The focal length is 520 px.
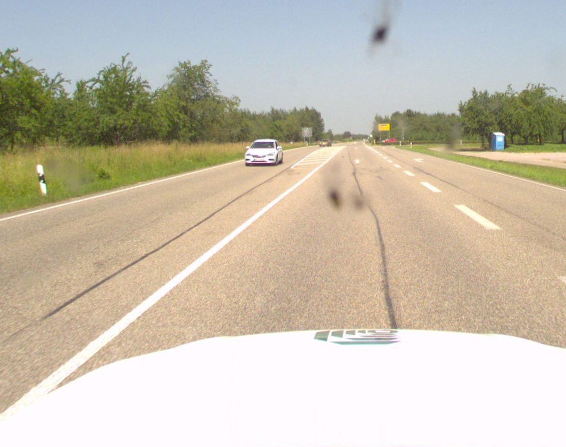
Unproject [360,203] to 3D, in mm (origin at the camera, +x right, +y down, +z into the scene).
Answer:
(1853, -464, 11844)

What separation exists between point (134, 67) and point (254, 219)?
32894mm

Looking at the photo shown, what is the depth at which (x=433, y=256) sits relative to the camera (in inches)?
256

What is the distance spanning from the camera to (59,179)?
18.9 m

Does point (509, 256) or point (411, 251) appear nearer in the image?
point (509, 256)

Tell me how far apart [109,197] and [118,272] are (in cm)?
876

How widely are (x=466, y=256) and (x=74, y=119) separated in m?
41.9

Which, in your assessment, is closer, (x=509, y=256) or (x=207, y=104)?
(x=509, y=256)

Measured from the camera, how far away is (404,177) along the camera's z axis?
62.4ft

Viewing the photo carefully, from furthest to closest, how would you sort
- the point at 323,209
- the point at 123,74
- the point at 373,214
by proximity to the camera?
the point at 123,74 → the point at 323,209 → the point at 373,214

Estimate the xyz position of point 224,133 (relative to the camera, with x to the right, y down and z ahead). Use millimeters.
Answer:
(-7903, -12749, 74316)

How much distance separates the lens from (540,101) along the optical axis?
58.1 m

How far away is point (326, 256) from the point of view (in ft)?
22.2

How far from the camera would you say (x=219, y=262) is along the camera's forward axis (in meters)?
6.64

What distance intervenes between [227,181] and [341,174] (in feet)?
16.7

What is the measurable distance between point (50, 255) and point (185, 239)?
1.79 metres

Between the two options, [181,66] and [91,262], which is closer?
[91,262]

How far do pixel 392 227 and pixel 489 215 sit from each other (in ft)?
7.76

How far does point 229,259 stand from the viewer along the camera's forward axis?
672 centimetres

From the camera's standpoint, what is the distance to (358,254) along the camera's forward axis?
6.60m

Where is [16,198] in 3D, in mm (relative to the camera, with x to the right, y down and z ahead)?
(-6472, -710, 13811)

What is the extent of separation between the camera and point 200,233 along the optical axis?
8.68m

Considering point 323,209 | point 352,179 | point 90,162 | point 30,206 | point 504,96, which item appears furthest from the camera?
point 504,96
